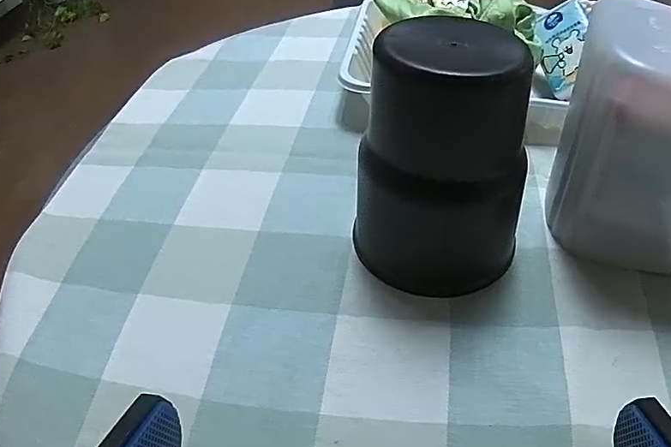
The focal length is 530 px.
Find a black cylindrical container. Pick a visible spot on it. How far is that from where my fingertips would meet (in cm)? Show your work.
Where the fingertips would meet: pixel (393, 390), depth ≈ 13.1 cm
Black cylindrical container: pixel (442, 159), depth ≈ 21.3 cm
Ahead = object depth - fingertip depth = 21.3 - 13.1 = 8.2 cm
Right of the fingertips ≈ 2.0 cm
Down from the fingertips ≈ -7.3 cm
Distance = sqrt(ahead^2 + right^2 + down^2) = sqrt(8.2^2 + 2.0^2 + (-7.3)^2) = 11.2 cm
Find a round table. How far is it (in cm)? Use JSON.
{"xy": [399, 433], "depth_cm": 20.7}
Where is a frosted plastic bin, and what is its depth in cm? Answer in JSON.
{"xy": [656, 142], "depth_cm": 21.1}
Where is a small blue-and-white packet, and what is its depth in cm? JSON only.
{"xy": [562, 48], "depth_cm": 37.5}
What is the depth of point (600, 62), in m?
0.213
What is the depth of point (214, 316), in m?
0.244
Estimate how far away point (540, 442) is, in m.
0.205
